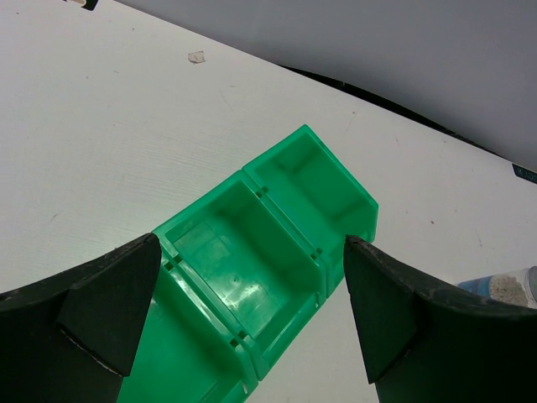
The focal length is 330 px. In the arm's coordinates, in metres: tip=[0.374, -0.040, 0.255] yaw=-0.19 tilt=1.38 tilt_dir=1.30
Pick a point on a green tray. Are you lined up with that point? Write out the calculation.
Green tray: at (252, 253)
Going straight down, the gripper lands at: (168, 315)
Error right in the image ≈ 0.091 m
Error up in the image ≈ 0.080 m
Image right, in the arm's axes = (cos(yaw), sin(yaw)) = (cos(-0.19), sin(-0.19)) = (0.982, -0.189)
Image up, in the arm's axes = (-sin(yaw), cos(yaw)) = (0.189, 0.982)
Move = error right * image right + error up * image up = 0.091 * (0.982, -0.189) + 0.080 * (0.189, 0.982) = (0.104, 0.061) m
Goal = tip + move = (0.374, -0.040) + (0.104, 0.061) = (0.478, 0.021) m
Length of the move = sqrt(0.104^2 + 0.061^2) = 0.121 m
Lined up (within 0.02 m)? 0.121 >= 0.02, so no
